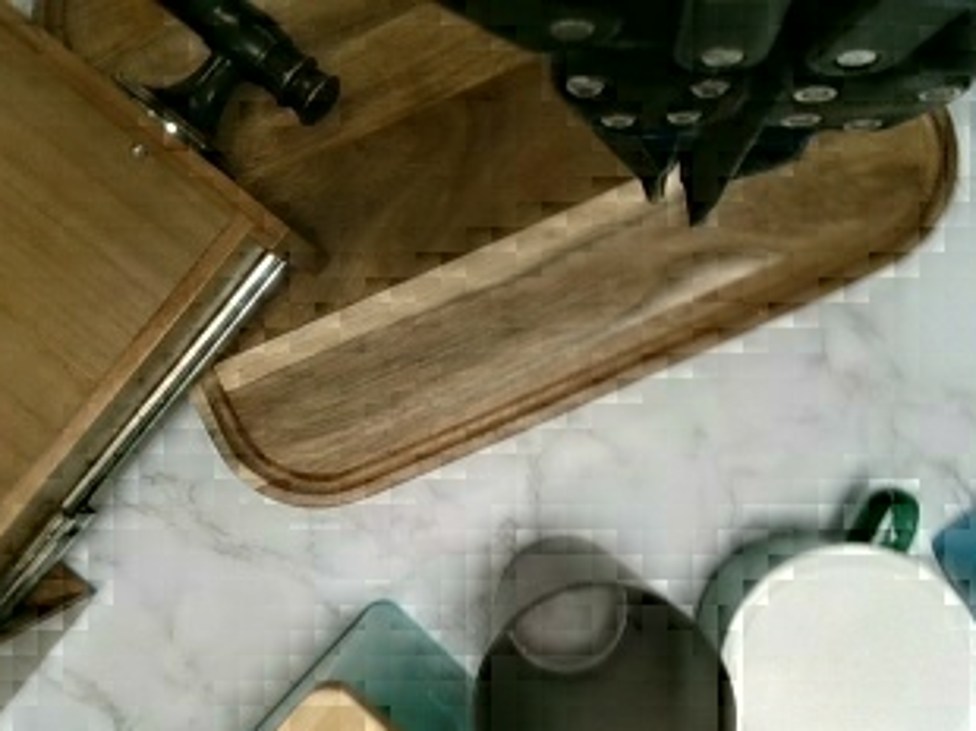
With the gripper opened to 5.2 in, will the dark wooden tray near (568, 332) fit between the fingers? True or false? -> True
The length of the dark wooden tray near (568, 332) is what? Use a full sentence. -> Along its longest axis, the dark wooden tray near (568, 332) measures 16 in.
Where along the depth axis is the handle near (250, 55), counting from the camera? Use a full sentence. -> The camera depth at the handle near (250, 55) is 16 in.
